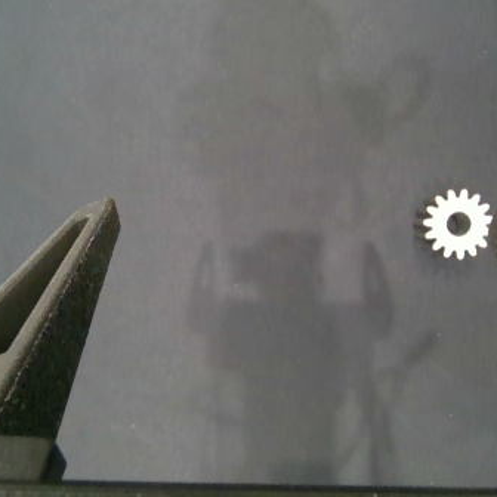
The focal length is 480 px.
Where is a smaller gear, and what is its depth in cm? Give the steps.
Position in the image: (457, 222)
Edges: (449, 256), (463, 189)
Size in pixels = sqrt((463 - 449)**2 + (256 - 189)**2) = 68 px
Physical size ~ 4.2 cm
Distance from the camera = focal length * physical size / size in pixels = 480 * 4.2 / 68 = 29.6 cm
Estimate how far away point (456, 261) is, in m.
0.316
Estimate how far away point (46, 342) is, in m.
0.082
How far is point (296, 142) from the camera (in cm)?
32.2
